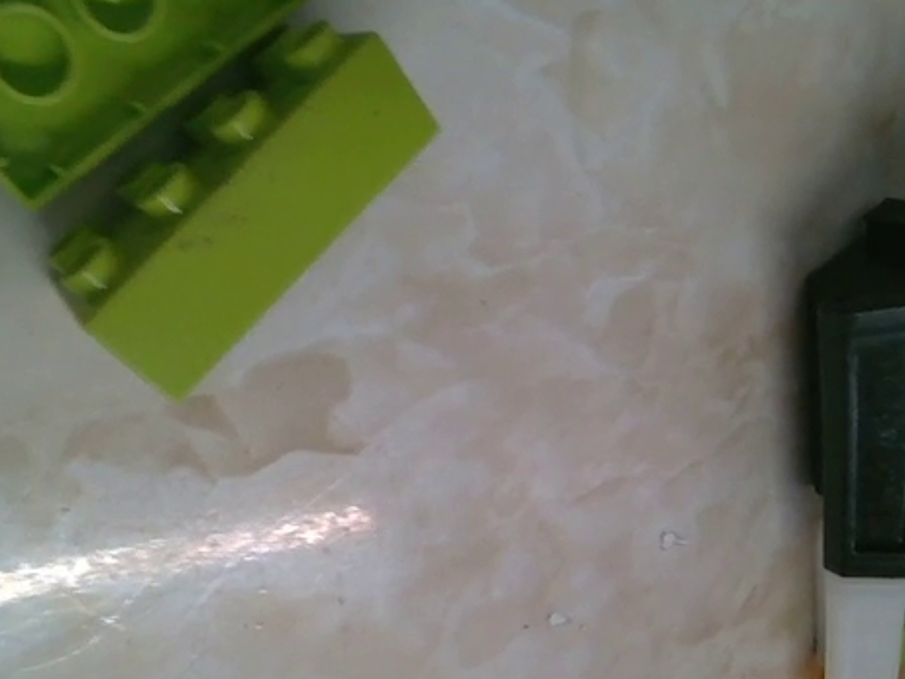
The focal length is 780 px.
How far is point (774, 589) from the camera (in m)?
0.334
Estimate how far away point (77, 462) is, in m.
0.149
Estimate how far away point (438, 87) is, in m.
0.160
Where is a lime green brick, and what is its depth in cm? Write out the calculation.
Position in the image: (209, 234)
Opposite edges: (101, 340), (389, 53)
Size in the image = √((389 - 101)² + (340 - 53)²) = 407 px
Real size ≈ 6.3 cm
Depth = focal length · real size / size in the image = 780 · 6.3 / 407 = 12.1 cm
